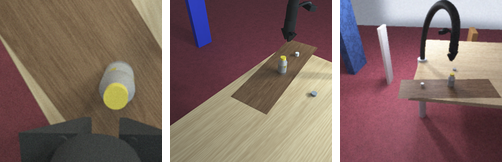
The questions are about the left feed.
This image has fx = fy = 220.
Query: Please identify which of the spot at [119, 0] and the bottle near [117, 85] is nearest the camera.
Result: That would be the bottle near [117, 85].
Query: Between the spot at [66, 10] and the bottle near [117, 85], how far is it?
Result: Roughly 16.0 cm in a straight line.
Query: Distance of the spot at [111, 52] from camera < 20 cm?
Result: no
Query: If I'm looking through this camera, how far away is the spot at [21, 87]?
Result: Its depth is about 128.9 cm.
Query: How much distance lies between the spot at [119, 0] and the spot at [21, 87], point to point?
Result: Somewhere around 105.2 cm.
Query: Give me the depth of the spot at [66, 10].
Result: It's roughly 34.4 cm from the lens.
